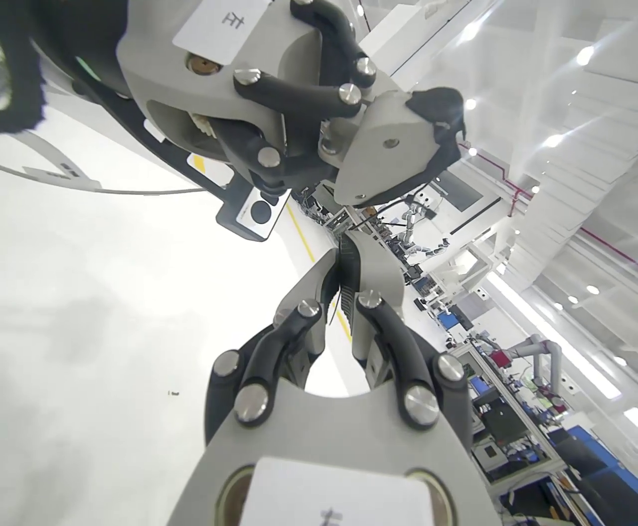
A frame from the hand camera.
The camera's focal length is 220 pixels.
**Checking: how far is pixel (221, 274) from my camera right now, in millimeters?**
452 mm

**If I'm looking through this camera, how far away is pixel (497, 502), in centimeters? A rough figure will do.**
228 cm

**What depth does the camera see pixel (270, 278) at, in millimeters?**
587 mm

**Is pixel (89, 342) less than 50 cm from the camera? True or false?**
true

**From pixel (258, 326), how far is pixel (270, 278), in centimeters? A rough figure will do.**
16 cm

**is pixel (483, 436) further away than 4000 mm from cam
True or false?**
false

